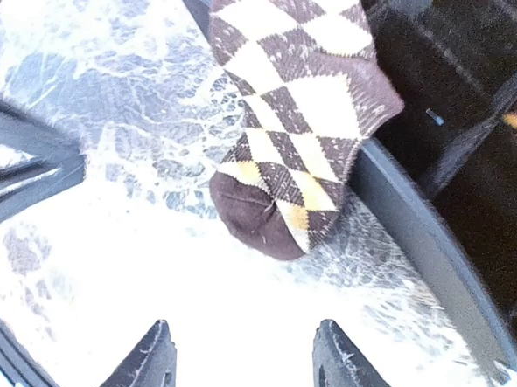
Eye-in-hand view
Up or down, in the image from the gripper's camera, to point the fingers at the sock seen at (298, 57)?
up
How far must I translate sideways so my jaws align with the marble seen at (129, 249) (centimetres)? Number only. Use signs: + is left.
8.5
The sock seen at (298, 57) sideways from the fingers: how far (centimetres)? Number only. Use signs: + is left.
-2.2
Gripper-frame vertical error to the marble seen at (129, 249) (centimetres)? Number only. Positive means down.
3.1
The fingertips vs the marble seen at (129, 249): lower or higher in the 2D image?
lower
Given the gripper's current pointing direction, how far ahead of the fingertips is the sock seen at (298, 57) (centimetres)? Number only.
6.2
